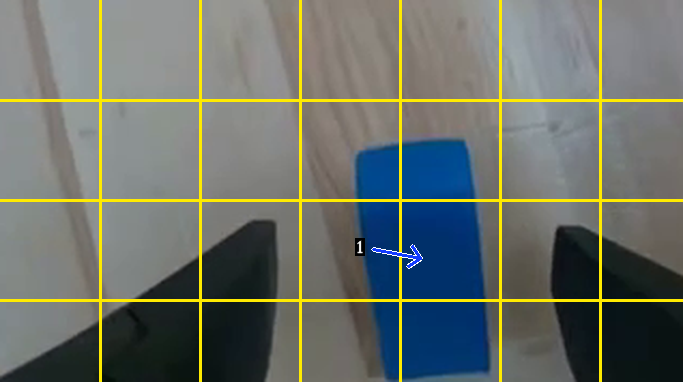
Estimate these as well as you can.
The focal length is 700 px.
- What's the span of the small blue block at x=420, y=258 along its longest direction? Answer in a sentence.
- A ruler laid along the small blue block at x=420, y=258 would read about 4 centimetres.
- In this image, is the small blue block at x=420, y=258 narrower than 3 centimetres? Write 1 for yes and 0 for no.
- 1
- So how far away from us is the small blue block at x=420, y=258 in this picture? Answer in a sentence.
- The distance between the lens and the small blue block at x=420, y=258 is 10 centimetres.
